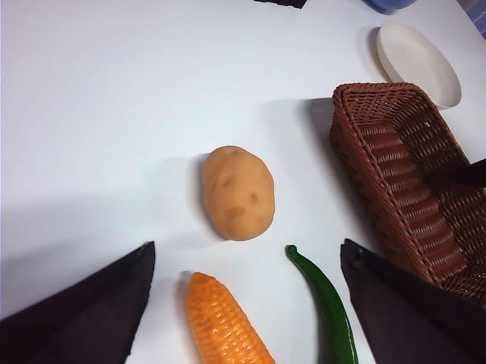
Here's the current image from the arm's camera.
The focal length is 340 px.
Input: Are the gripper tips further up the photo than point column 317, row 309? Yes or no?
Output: Yes.
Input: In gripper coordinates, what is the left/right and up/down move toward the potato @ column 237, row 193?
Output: The sideways and vertical offset from the gripper's axis to the potato @ column 237, row 193 is 1.0 cm left and 3.9 cm down.
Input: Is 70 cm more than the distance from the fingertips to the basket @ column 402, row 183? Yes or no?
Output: yes
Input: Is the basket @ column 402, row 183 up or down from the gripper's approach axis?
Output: To aim directly at the basket @ column 402, row 183, the end effector must shift, in its own frame, down.
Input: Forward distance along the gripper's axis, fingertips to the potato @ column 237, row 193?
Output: The approach-axis offset between the TCP and the potato @ column 237, row 193 is 15.4 cm.
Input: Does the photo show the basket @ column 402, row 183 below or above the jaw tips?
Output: In the photo, the basket @ column 402, row 183 is above the jaw tips.
